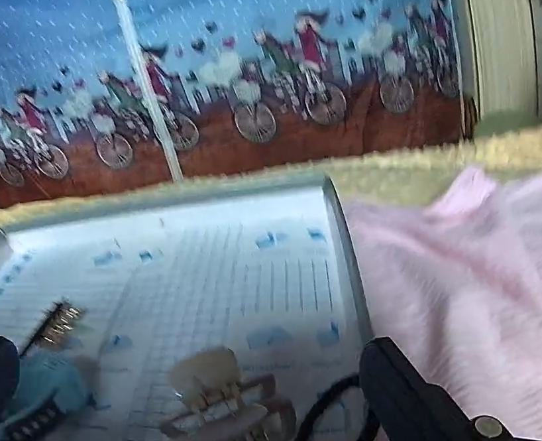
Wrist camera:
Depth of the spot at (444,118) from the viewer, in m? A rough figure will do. roughly 0.98 m
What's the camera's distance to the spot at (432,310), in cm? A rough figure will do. roughly 22 cm
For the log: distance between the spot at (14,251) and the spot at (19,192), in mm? roughly 806 mm
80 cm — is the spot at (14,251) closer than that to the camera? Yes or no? yes
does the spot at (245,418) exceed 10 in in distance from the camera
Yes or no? no
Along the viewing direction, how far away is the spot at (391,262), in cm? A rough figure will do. roughly 28 cm
